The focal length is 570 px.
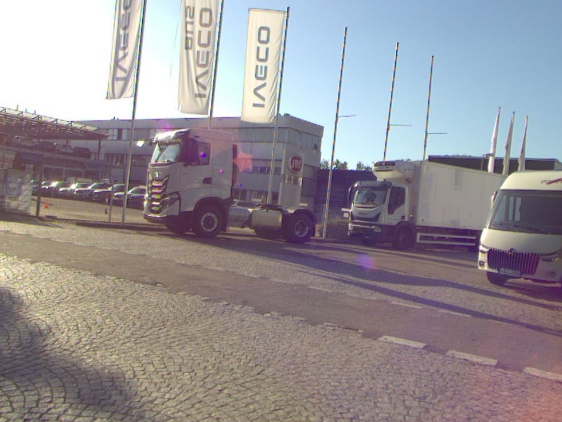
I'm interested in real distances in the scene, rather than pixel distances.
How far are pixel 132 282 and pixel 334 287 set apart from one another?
140 inches

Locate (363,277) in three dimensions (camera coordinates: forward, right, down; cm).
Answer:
(1177, 173, 133)

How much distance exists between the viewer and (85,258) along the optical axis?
34.5 ft

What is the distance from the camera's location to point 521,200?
14.1 meters

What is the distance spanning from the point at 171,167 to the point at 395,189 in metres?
10.3

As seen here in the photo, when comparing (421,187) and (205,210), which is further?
(421,187)

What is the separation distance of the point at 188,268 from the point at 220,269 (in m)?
0.72

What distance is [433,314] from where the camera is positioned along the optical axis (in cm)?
823

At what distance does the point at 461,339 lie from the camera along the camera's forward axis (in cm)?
672

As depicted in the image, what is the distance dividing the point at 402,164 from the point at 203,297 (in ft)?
56.9

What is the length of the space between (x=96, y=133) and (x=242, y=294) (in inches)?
2774

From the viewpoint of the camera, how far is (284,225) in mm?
20433

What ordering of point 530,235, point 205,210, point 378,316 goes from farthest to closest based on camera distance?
1. point 205,210
2. point 530,235
3. point 378,316

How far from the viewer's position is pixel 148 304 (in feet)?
23.1

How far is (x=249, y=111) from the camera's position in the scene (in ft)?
77.1

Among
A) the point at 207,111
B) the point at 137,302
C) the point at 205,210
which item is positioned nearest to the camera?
the point at 137,302

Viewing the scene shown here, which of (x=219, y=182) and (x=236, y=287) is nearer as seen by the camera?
(x=236, y=287)

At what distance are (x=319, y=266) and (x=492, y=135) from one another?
24184 millimetres

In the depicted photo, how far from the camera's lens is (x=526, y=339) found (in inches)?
278

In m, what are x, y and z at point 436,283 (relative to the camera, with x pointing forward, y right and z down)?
(12.26, 3.37, 1.52)

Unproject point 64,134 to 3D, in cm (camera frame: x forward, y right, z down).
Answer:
(7481, -2864, -980)

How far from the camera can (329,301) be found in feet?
27.5

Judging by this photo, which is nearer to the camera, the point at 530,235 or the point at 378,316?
the point at 378,316
